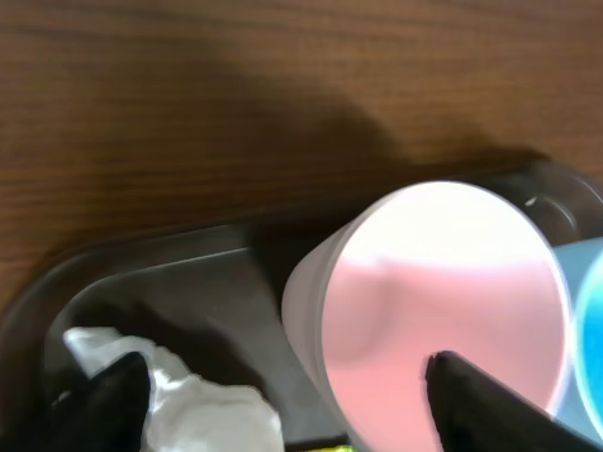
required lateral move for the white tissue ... left
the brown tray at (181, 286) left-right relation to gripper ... left
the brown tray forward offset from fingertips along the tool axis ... 7 cm
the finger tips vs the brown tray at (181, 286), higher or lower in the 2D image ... lower
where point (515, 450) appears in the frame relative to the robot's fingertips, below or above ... below
